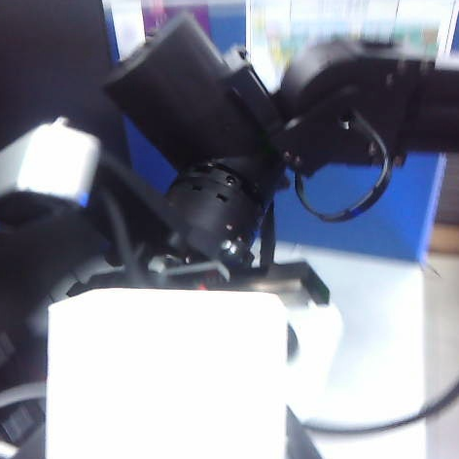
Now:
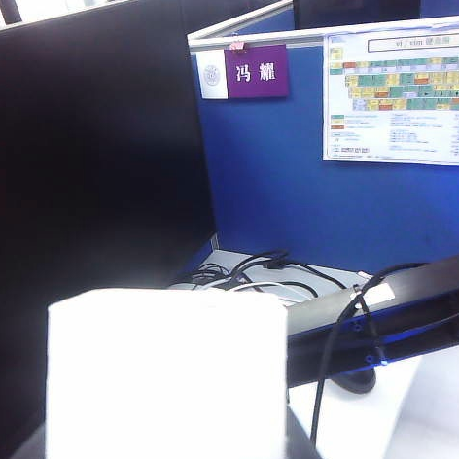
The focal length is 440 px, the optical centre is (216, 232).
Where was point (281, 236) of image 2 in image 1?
hidden
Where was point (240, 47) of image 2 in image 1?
[159, 4]
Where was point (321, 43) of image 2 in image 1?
[243, 2]
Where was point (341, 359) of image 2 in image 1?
moved
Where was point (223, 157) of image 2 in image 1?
hidden
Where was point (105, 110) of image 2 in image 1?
[2, 56]
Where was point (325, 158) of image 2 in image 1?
hidden
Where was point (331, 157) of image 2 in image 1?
hidden
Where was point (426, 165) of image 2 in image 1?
hidden
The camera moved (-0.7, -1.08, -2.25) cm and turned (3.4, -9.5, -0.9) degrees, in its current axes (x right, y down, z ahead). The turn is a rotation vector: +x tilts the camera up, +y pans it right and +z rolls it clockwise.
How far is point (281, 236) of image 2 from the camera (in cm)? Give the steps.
Match in image 1: hidden, so can't triangulate
Depth by eye ~ 93.1 cm
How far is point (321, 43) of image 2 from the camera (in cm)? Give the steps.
Match in image 1: (243, 2)
Lens distortion: small
Without the rotation = (243, 2) rotated by (-3.4, 9.5, 0.9) degrees = (319, 30)
Disparity in y = 30 - 43 = -13 px
Pixels from centre = 30 - 232 = -202 px
Depth = (focal length * move down - pixels from centre * move ahead) / disparity = (440 * (-1.08) - (-202) * (-2.25)) / (-13) = (-475.2 - 454.5) / (-13) = -929.7 / (-13) = 71.5 cm
